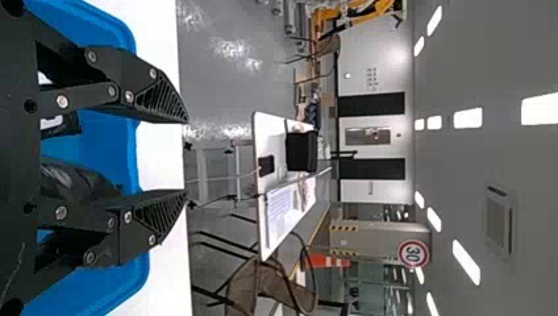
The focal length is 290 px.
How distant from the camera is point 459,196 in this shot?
16.111ft

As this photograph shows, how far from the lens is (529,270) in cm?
291.0

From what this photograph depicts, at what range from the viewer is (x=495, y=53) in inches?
139.84

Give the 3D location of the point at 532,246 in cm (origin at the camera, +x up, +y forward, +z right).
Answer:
(-91.8, 286.8, 256.5)

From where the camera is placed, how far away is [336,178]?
30.285 ft

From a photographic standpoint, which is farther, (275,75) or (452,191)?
(452,191)

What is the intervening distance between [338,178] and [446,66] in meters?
4.696

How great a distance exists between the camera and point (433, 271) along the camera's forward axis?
668.7cm

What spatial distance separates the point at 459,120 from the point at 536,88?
7.085ft

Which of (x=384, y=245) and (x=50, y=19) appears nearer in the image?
(x=50, y=19)

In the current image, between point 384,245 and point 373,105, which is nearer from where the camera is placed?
point 384,245

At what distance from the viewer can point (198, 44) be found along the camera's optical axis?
202.0cm

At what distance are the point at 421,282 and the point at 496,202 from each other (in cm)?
553.7

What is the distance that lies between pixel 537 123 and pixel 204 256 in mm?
3254

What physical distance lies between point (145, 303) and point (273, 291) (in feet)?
5.200

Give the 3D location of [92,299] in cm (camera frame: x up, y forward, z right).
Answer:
(-15.2, 30.0, -19.9)

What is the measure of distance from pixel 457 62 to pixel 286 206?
4.997m

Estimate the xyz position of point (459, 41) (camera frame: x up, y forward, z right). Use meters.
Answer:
(1.938, 4.745, 3.031)

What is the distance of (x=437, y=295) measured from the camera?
20.936 ft

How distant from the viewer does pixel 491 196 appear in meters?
3.653

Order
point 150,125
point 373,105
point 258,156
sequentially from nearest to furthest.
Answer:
point 150,125 → point 258,156 → point 373,105

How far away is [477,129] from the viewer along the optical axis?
413.9 cm

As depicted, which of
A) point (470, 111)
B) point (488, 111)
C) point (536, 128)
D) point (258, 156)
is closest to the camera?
point (258, 156)
